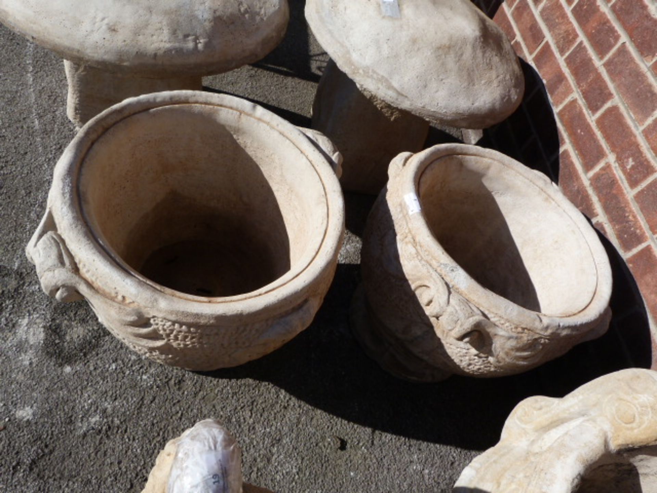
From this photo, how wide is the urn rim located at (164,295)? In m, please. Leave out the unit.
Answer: 0.370
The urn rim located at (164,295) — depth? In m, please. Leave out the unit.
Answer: 0.889
